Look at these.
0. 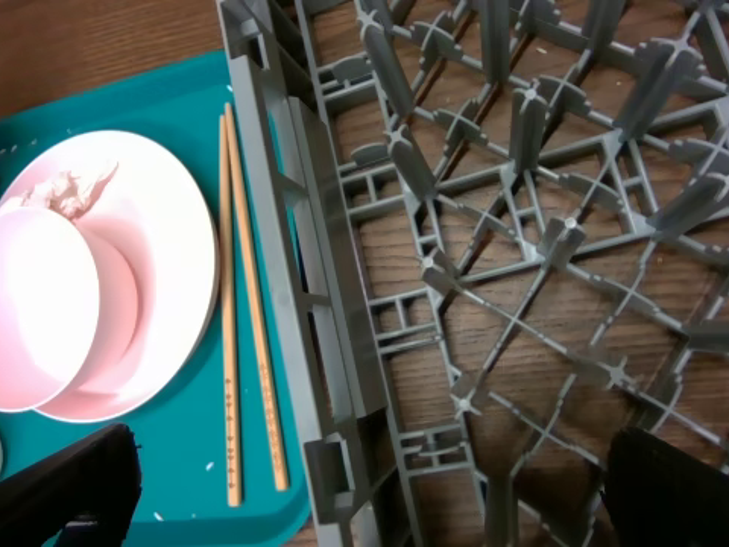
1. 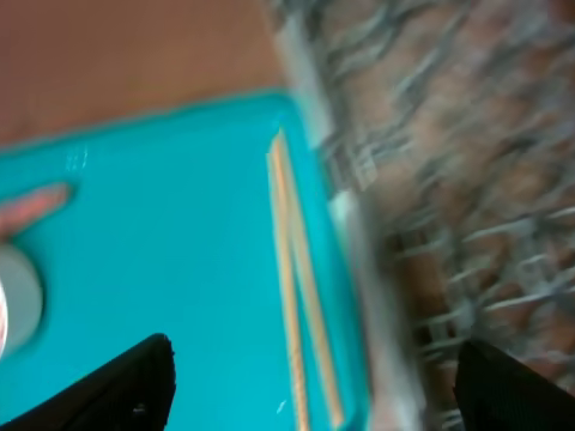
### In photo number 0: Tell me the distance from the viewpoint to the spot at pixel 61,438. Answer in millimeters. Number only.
331

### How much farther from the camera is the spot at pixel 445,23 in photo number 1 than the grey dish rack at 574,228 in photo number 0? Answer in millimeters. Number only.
92

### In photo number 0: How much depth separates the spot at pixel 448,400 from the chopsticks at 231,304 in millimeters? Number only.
43

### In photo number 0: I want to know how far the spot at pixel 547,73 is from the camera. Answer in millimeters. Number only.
266

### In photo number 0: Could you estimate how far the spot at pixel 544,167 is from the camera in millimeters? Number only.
250

